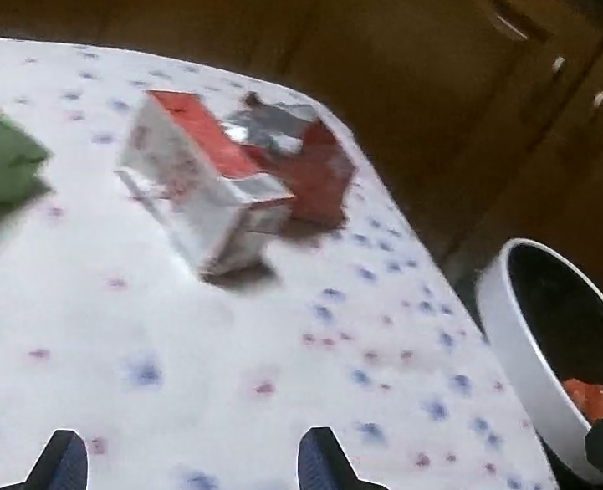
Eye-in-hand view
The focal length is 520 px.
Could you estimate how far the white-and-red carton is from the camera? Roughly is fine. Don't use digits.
twenty-two centimetres

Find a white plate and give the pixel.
white plate not found

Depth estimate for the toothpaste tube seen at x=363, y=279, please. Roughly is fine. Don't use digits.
not visible

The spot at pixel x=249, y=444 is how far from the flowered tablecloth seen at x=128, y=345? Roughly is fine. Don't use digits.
six centimetres

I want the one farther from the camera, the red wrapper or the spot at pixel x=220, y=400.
the red wrapper

